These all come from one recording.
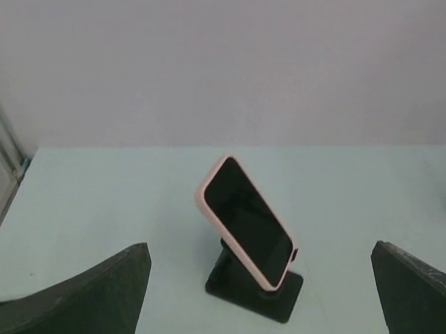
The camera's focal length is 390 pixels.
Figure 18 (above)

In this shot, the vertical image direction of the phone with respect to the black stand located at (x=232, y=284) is up.
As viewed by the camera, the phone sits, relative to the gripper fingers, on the left.
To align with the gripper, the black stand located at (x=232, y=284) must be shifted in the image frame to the right.
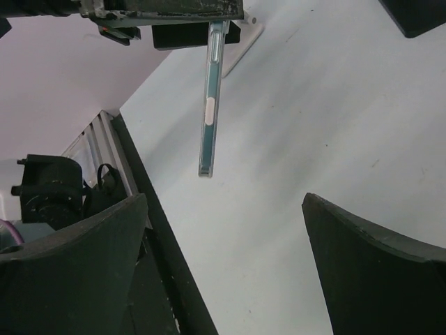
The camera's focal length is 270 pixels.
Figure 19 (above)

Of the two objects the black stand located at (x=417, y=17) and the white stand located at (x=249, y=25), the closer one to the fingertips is the black stand.
